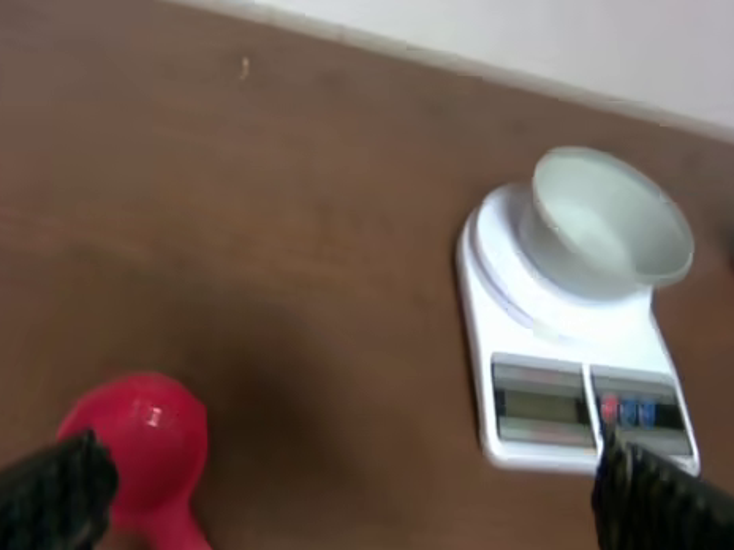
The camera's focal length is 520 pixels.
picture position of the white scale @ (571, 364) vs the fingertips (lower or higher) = higher
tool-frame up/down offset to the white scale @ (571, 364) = down: 12.2 centimetres
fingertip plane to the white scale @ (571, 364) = 20.9 centimetres
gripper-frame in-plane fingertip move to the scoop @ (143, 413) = left: 10.3 centimetres; down: 9.0 centimetres
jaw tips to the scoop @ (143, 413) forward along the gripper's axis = 12.1 centimetres
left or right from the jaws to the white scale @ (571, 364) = right
